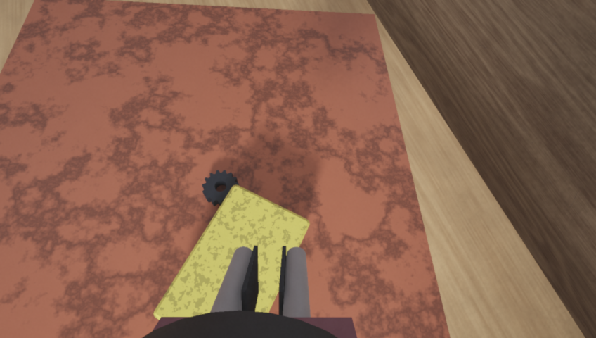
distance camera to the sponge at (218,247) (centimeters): 20
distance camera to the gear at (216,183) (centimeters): 25
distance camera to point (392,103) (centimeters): 31
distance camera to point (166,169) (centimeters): 26
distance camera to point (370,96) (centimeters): 31
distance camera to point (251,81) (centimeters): 31
